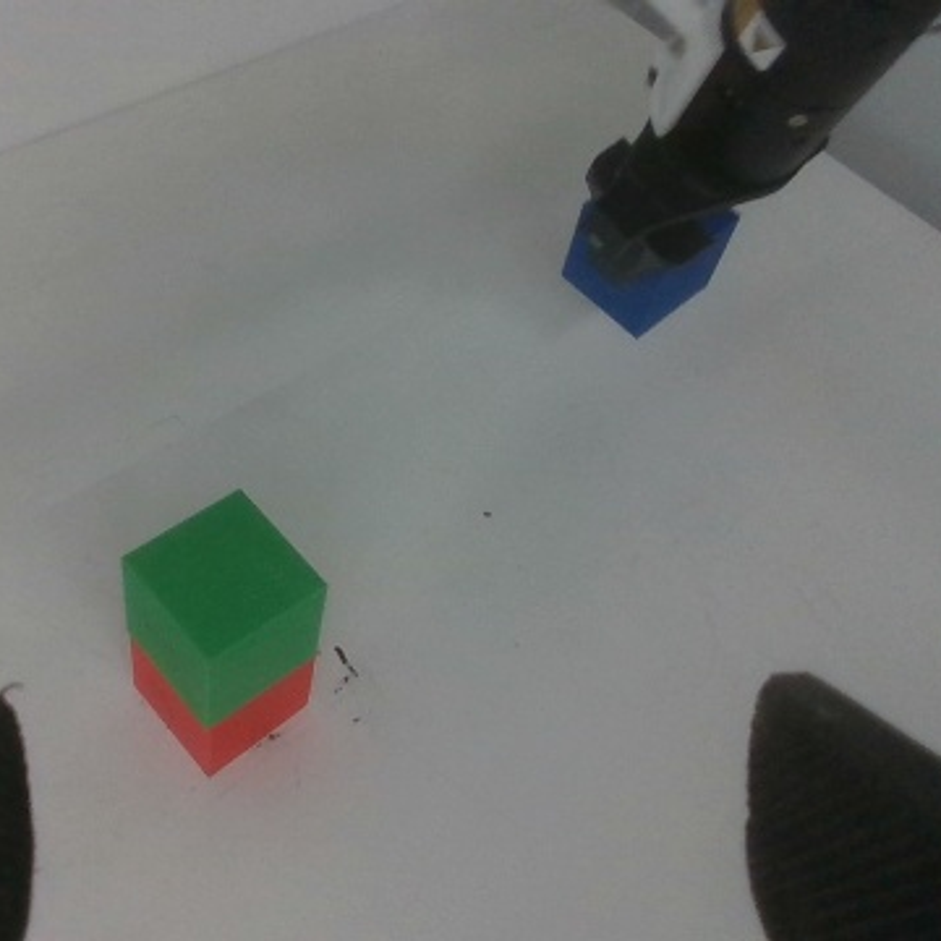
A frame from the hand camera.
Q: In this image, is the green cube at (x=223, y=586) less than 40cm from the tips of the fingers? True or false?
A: True.
